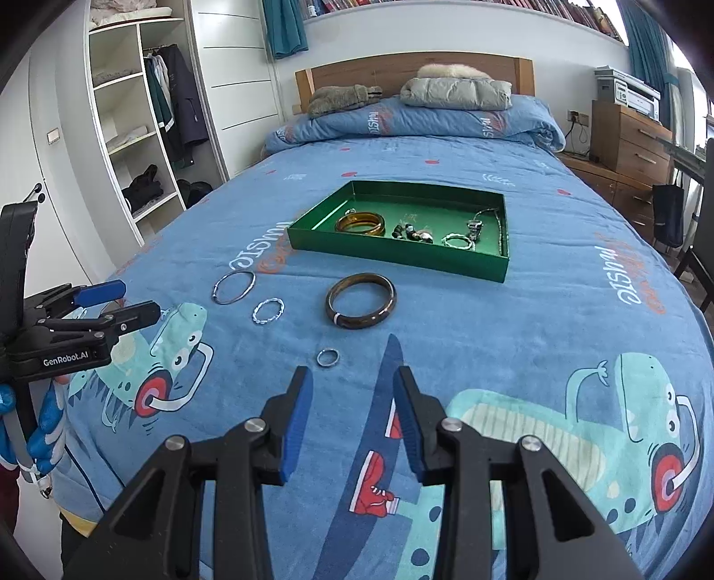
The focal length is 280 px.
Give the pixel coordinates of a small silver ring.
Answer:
(328,357)

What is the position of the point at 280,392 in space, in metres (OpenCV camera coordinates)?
(-0.065, 0.083, 0.229)

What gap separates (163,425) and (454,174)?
74.3cm

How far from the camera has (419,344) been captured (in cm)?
24.1

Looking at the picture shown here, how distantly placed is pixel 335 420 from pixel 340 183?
1.855 ft

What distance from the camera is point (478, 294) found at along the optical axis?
27.6 cm

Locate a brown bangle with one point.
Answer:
[360,300]

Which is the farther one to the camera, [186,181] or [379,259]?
[186,181]

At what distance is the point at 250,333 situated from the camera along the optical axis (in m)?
0.29

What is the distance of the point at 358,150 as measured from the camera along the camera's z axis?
0.95 metres

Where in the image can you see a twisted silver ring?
(268, 310)

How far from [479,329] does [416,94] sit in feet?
4.09

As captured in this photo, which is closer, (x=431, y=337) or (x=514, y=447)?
(x=514, y=447)

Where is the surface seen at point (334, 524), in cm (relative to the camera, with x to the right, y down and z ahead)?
(-1.3, 15.4, 14.2)

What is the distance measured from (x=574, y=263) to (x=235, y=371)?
451 millimetres

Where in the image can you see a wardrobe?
[134,125]

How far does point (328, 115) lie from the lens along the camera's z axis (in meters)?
1.20

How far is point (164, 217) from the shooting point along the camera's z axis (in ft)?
4.29

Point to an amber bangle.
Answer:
(360, 223)

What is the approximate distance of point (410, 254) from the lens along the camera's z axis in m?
0.32

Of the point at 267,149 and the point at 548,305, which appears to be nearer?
the point at 548,305

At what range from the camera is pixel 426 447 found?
0.230 ft

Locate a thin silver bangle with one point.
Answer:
(233, 287)
